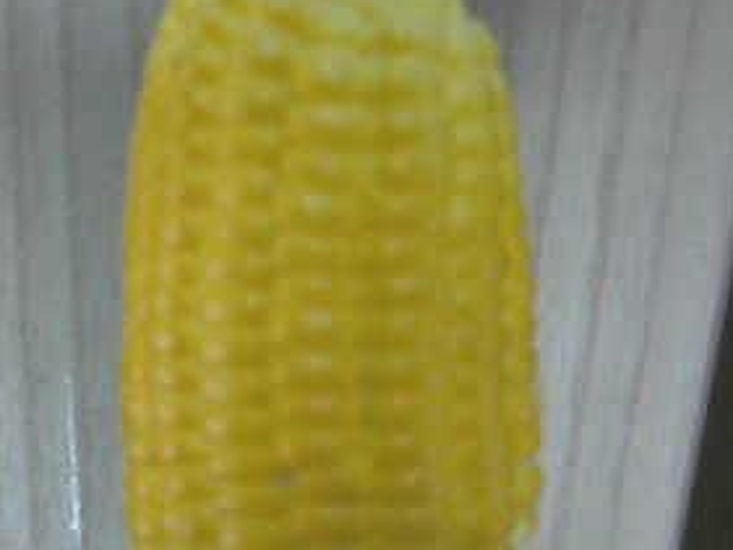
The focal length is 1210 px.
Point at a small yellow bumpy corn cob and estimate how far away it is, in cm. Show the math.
Location: (329, 361)
Endpoints: (126, 266), (528, 260)
Size in pixels = √((528 - 126)² + (266 - 260)²) = 402 px
Physical size ≈ 4.3 cm
Depth = focal length · physical size / size in pixels = 1210 · 4.3 / 402 = 12.9 cm
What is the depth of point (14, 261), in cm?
19.3
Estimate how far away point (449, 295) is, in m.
0.122
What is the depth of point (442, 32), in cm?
12.2
